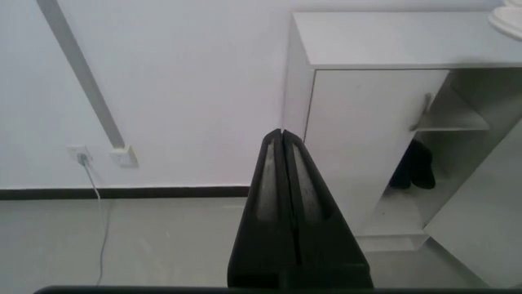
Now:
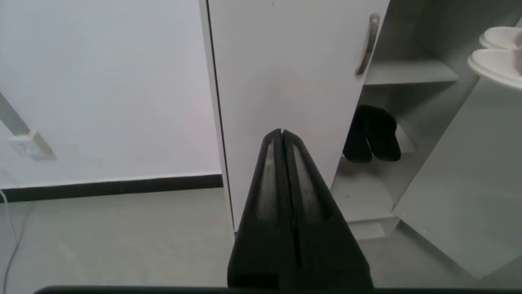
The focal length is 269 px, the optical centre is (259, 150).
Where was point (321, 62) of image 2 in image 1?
[387, 125]
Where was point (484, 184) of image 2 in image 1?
[507, 217]
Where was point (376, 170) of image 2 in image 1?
[409, 191]
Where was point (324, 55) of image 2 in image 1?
[390, 121]
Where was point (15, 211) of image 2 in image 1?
[101, 206]
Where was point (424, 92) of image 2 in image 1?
[459, 134]
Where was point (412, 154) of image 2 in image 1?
[445, 185]
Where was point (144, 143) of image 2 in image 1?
[214, 158]
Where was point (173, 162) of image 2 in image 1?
[233, 174]
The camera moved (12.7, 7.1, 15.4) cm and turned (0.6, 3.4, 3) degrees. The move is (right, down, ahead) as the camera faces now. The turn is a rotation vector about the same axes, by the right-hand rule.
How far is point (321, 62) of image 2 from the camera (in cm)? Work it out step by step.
In image 1: (387, 125)
Lens distortion: small
Corrected for the turn = (387, 125) rotated by (-0.6, -3.4, -3) degrees = (366, 122)
Parallax in y = 122 - 62 = 60 px
Pixels from centre = 122 - 150 = -28 px
Depth = (focal length * move down - pixels from centre * move ahead) / parallax = (269 * 7.1 - (-28) * 15.4) / 60 = (1909.9 - (-431.2)) / 60 = 2341.1 / 60 = 39.0 cm
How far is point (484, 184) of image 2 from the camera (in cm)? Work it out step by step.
In image 1: (507, 217)
Lens distortion: small
Corrected for the turn = (507, 217) rotated by (-0.6, -3.4, -3) degrees = (483, 204)
Parallax in y = 204 - 184 = 20 px
Pixels from centre = 204 - 150 = 54 px
Depth = (focal length * move down - pixels from centre * move ahead) / parallax = (269 * 7.1 - 54 * 15.4) / 20 = (1909.9 - 831.6) / 20 = 1078.3 / 20 = 53.9 cm
